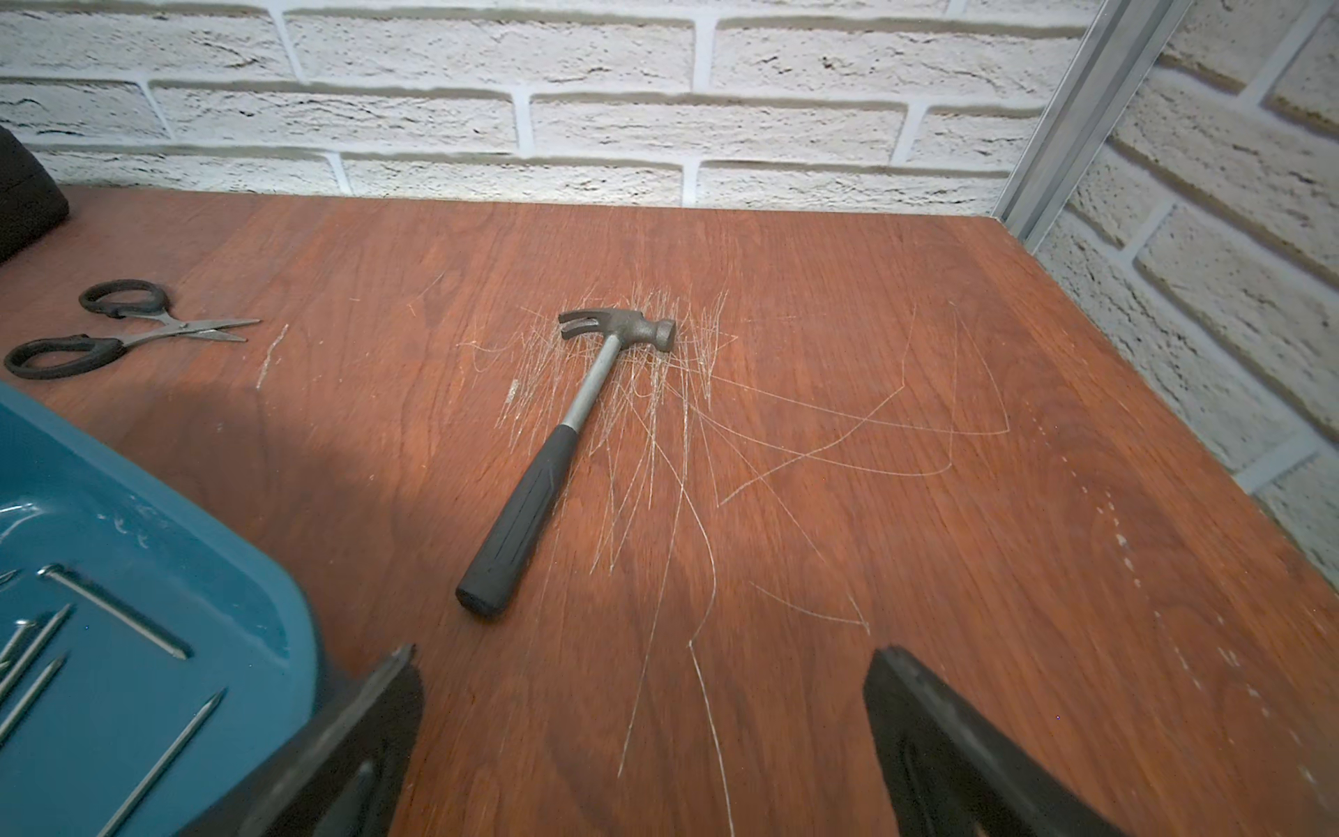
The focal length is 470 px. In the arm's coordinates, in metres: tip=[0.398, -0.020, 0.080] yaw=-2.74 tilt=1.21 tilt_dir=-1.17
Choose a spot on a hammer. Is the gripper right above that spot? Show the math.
Hammer: pixel (499, 565)
Going straight down, the gripper lands at: (653, 748)
Gap right in the picture ≈ -0.055 m
Gap up in the picture ≈ 0.049 m
Picture right, in the arm's axes = (cos(yaw), sin(yaw)) = (cos(-2.74), sin(-2.74)) = (-0.920, -0.391)
Picture up, in the arm's axes = (-sin(yaw), cos(yaw)) = (0.391, -0.920)
Move = gap right × picture right + gap up × picture up = -0.055 × (-0.920, -0.391) + 0.049 × (0.391, -0.920) = (0.070, -0.024) m
Target = tip + move = (0.398, -0.020) + (0.070, -0.024) = (0.468, -0.044) m
Distance to move = √(0.070² + (-0.024)²) = 0.074 m
Lined up (within 0.02 m)? 0.074 ≥ 0.02, so no
